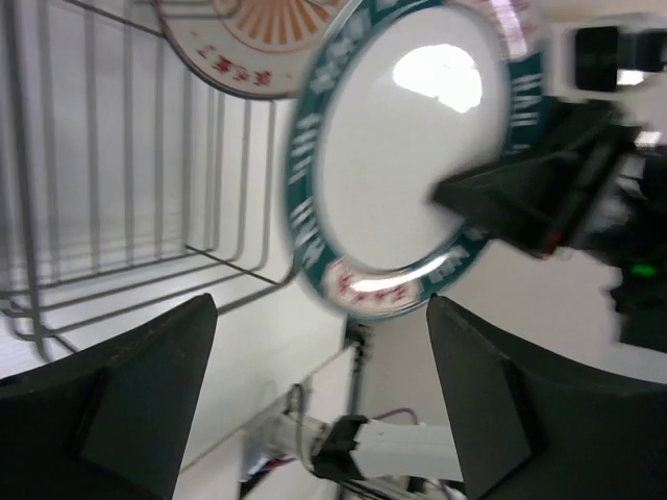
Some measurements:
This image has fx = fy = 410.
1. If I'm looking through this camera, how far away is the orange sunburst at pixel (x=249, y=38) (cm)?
32.8 cm.
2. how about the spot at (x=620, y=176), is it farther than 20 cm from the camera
Yes.
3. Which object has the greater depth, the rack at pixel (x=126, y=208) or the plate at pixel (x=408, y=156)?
The rack.
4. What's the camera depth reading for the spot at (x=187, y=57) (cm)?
32.9 cm.
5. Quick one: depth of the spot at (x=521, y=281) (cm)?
90.1 cm.
